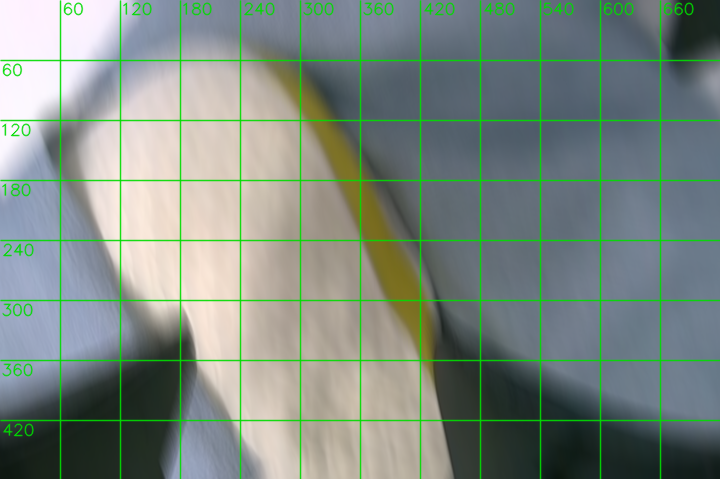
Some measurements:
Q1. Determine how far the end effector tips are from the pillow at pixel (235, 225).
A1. 2.9 in

